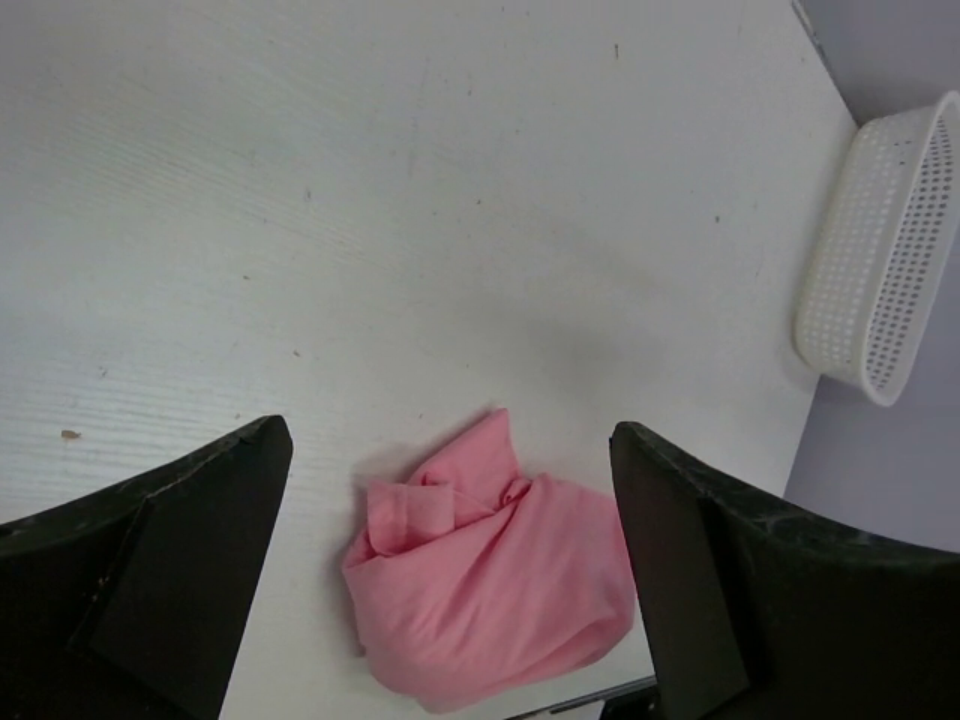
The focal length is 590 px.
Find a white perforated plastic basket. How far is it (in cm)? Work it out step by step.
Location: (885, 243)
Endpoints: (840, 379), (928, 107)
Size in pixels = sqrt((928 - 840)^2 + (379 - 107)^2) = 286 px
Real size: about 31.0 cm
Distance = focal length * real size / size in pixels = 590 * 31.0 / 286 = 64.0 cm
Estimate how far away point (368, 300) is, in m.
0.330
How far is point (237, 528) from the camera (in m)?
0.119
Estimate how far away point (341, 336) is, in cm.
32.4
